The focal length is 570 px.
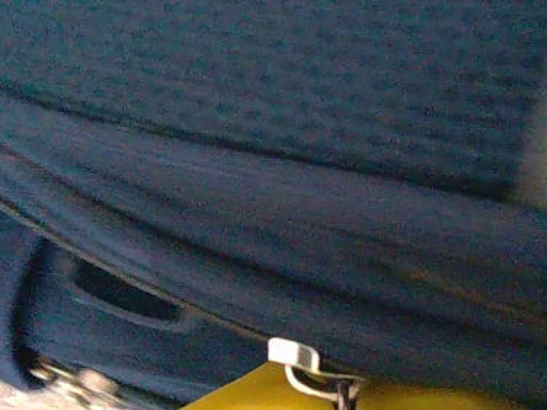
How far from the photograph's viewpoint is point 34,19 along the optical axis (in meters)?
0.09

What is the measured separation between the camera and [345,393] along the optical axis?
0.248 ft

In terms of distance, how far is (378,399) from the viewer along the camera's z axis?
74 mm

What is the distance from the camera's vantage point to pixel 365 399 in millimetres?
74

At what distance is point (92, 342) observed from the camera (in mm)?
116

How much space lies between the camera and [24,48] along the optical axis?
0.299 feet

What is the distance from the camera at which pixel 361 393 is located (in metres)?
0.08

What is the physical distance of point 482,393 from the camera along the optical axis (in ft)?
0.23
